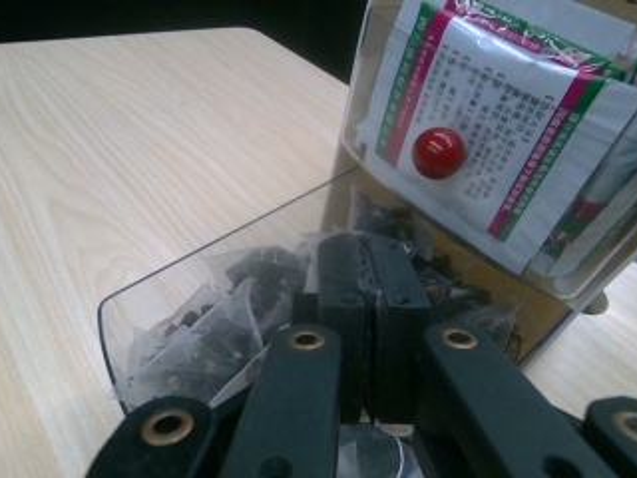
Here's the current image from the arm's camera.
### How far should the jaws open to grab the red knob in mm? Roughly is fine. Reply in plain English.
Roughly 17 mm.

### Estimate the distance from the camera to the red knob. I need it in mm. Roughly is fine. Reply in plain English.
The red knob sits about 141 mm away.

